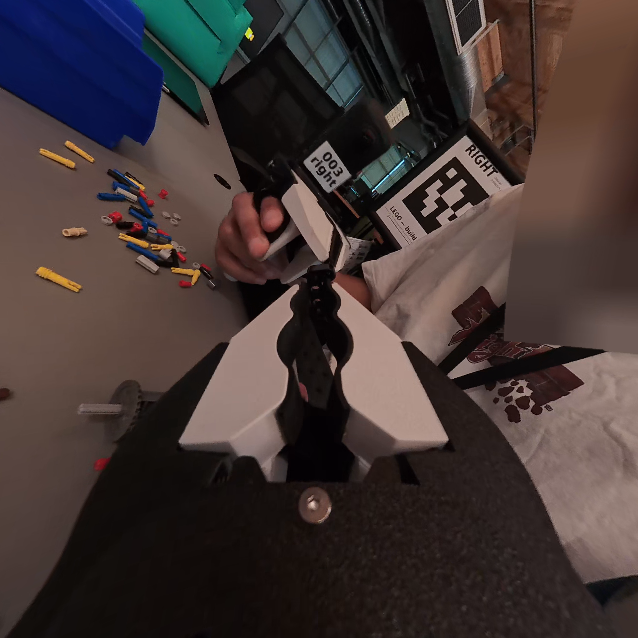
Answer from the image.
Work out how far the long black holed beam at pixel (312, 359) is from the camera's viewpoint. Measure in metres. around 0.294 metres
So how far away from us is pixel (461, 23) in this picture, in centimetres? around 278.5 centimetres
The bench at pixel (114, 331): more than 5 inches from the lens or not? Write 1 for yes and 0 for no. 1
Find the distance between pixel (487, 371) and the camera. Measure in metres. around 0.275 metres
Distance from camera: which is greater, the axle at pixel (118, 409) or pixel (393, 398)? the axle at pixel (118, 409)
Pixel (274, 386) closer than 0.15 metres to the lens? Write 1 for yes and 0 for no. 1
